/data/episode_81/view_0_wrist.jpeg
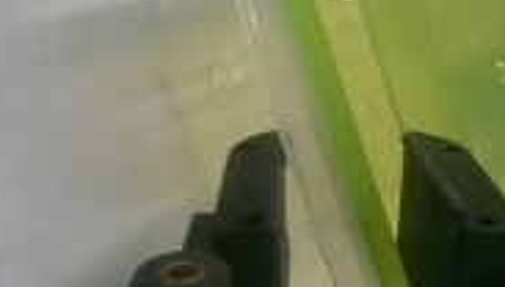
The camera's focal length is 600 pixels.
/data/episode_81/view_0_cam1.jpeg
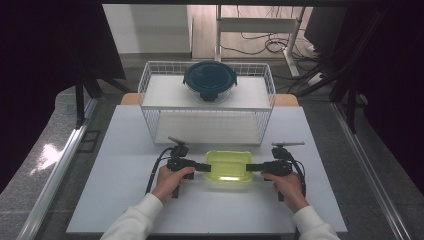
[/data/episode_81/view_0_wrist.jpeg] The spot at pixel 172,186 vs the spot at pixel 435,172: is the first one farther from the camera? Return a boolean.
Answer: True
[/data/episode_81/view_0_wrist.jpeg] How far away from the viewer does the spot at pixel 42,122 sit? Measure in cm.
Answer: Around 11.3 cm.
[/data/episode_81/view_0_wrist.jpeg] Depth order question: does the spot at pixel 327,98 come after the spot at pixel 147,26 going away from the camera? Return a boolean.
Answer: False
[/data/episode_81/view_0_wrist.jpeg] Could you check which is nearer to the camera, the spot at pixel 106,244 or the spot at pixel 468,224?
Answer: The spot at pixel 468,224.
